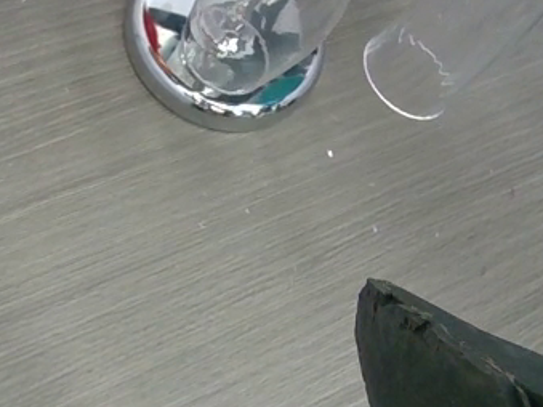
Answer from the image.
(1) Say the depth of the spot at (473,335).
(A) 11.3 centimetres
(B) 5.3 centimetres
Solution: (A) 11.3 centimetres
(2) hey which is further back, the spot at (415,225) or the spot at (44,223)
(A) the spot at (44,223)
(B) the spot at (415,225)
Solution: (B) the spot at (415,225)
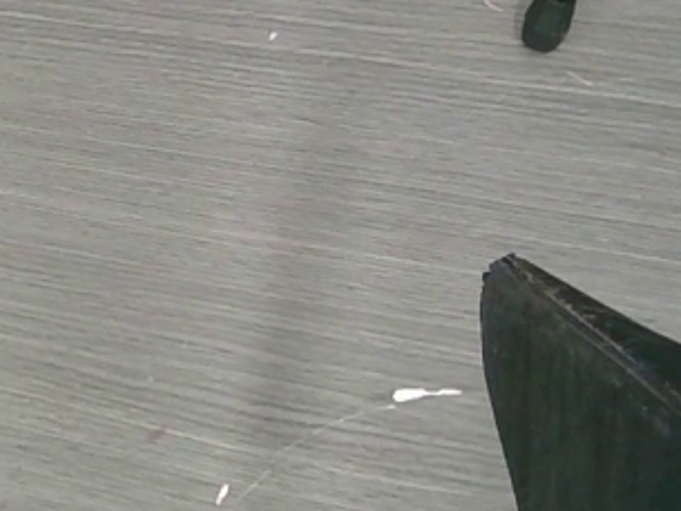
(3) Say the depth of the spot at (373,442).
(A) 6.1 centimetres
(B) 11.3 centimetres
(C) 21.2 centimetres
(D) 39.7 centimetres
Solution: (D) 39.7 centimetres
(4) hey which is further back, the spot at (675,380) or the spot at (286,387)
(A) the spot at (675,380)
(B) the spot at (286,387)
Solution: (B) the spot at (286,387)
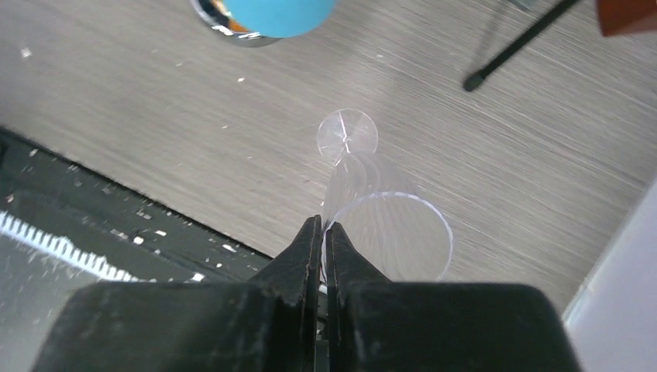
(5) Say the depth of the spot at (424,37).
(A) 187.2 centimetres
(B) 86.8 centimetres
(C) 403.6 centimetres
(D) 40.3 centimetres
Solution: (D) 40.3 centimetres
